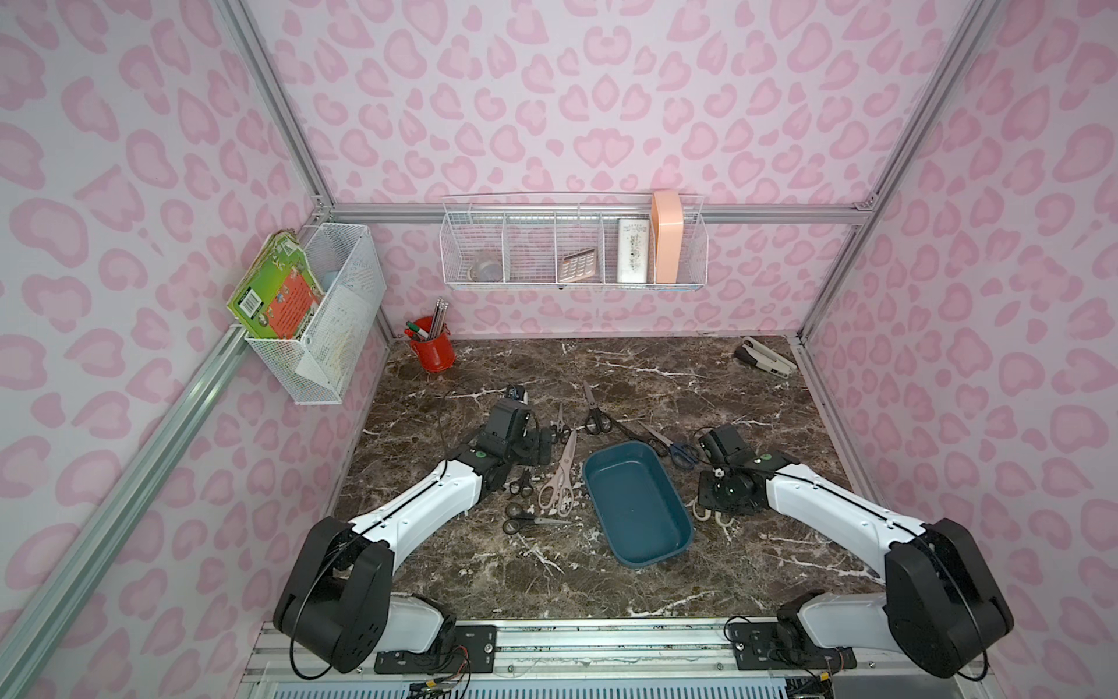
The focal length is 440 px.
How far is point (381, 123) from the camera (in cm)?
84.7
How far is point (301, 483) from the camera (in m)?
0.901
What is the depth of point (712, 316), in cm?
123.4
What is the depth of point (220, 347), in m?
0.676
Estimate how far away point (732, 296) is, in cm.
117.6
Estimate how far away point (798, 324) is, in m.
1.250
